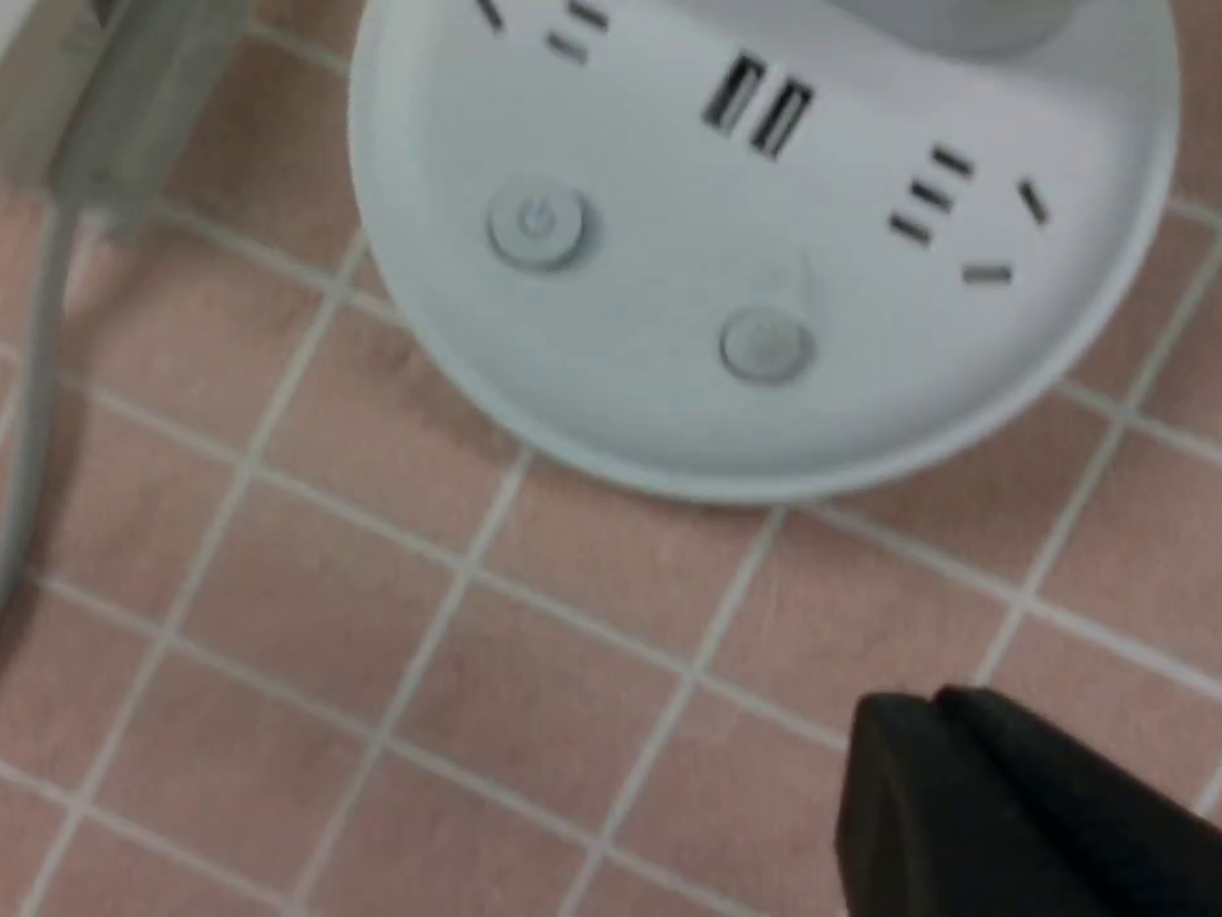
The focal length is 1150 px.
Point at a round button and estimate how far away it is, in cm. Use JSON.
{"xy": [539, 212], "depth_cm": 18.4}
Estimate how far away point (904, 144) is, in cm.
18.2
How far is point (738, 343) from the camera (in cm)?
18.4
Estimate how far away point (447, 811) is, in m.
0.223
